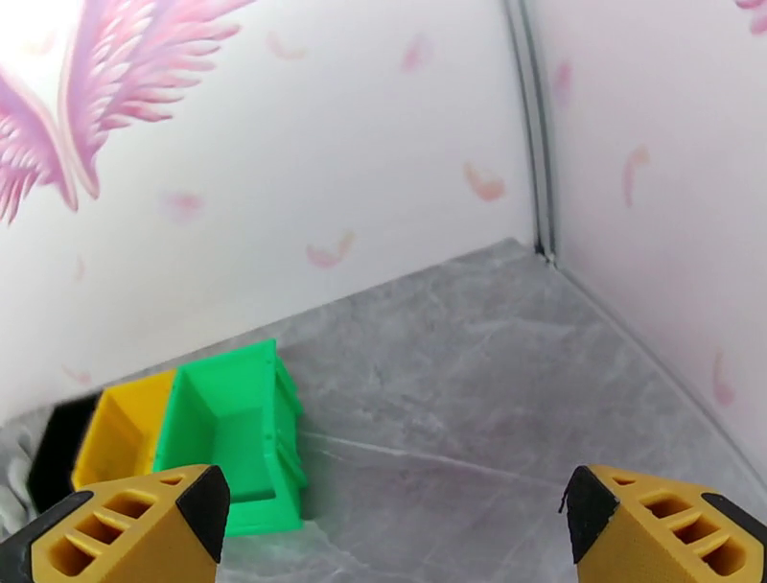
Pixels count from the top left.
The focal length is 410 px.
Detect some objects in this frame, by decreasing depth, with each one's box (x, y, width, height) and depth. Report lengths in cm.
green plastic bin: [153, 339, 154, 197]; 41.1 cm
yellow plastic bin: [72, 370, 103, 120]; 35.8 cm

